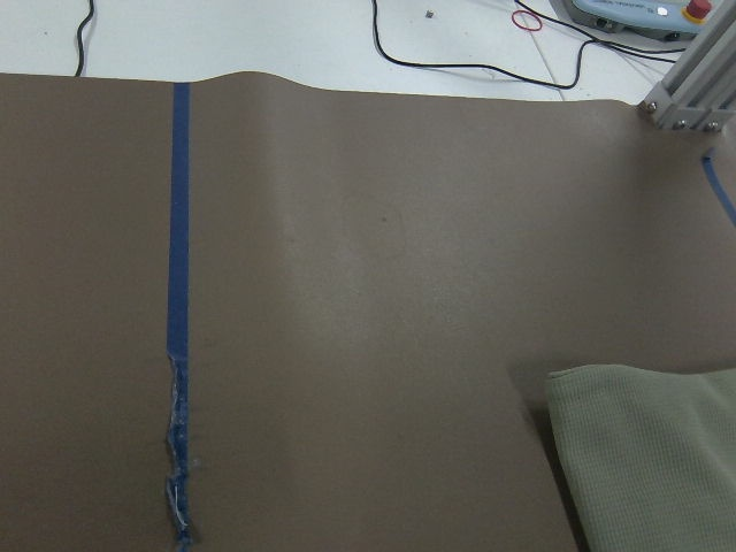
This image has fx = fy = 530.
What distance is point [297, 198] from the camera at? Use cm. Approx. 33 centimeters
Guess how far point [444, 521] is from the lens. Use cm. Approx. 25 centimeters
Please tell me the depth of point [598, 524] as seen from the camera. Use cm. Approx. 25 centimeters
Given point [542, 457] and point [593, 140], return the one farther from the camera. Point [593, 140]
